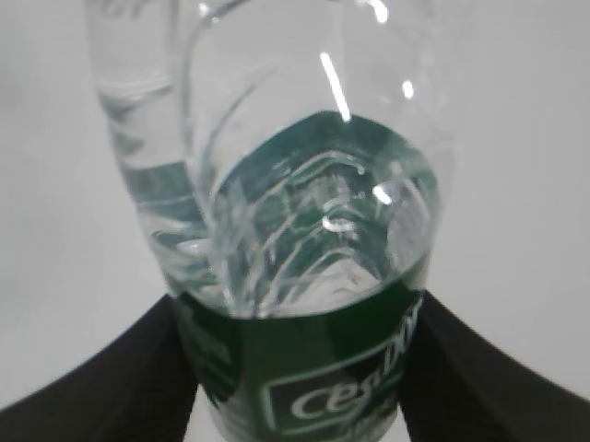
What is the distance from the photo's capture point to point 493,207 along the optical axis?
32.9cm

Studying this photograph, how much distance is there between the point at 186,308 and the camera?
0.100 metres

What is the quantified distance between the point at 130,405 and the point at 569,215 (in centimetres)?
33.3

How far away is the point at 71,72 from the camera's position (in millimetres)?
280

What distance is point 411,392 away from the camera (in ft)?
0.330

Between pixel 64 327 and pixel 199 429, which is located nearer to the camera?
pixel 64 327

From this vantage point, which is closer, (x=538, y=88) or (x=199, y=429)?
(x=538, y=88)

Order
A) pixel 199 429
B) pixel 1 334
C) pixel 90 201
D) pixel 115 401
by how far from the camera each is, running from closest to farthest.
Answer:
pixel 115 401 → pixel 1 334 → pixel 90 201 → pixel 199 429

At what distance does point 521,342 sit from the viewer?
1.093 ft

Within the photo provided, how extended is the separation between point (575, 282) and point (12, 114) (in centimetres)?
37.5

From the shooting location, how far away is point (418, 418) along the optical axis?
0.096 m

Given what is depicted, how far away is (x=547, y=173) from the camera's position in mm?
320

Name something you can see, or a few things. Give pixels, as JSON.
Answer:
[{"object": "bottle", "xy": [304, 258]}]

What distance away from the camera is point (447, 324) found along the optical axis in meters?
0.094

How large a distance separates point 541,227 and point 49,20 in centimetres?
34.5

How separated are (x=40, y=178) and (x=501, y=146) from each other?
30.3cm

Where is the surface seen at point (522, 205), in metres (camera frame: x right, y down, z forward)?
(0.161, 0.001, 0.325)

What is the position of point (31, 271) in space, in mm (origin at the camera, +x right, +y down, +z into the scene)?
(-156, 39, 268)
